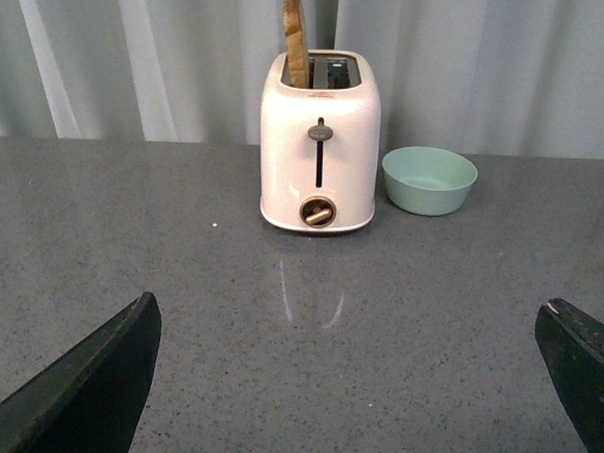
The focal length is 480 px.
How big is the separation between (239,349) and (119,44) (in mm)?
528

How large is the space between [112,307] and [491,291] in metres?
0.372

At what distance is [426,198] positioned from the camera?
569 mm

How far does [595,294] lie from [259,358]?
34.0cm

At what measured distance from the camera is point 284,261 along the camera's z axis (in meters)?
0.514

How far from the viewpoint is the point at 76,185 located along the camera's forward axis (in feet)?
2.159

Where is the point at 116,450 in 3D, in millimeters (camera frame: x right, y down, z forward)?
(-33, 40, 85)

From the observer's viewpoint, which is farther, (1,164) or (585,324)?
(1,164)

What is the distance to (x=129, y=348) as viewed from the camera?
86mm

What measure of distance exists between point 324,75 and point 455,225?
0.785ft

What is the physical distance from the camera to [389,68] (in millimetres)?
701

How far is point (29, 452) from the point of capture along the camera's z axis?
0.201ft

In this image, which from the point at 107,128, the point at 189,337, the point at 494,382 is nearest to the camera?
the point at 494,382

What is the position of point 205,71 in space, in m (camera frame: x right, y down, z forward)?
(-0.149, -0.240, 0.727)

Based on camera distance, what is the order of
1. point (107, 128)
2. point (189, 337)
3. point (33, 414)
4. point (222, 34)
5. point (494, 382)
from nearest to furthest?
point (33, 414)
point (494, 382)
point (189, 337)
point (222, 34)
point (107, 128)

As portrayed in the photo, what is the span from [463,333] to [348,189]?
183 mm

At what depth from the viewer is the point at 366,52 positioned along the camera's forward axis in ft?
2.198

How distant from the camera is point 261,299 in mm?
462

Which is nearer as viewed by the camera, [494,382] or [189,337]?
[494,382]

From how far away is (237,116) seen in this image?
763 millimetres

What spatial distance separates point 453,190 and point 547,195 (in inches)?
7.13

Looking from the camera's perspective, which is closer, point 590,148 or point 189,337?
point 189,337

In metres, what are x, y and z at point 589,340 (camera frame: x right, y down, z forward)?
(0.051, 0.020, 0.084)
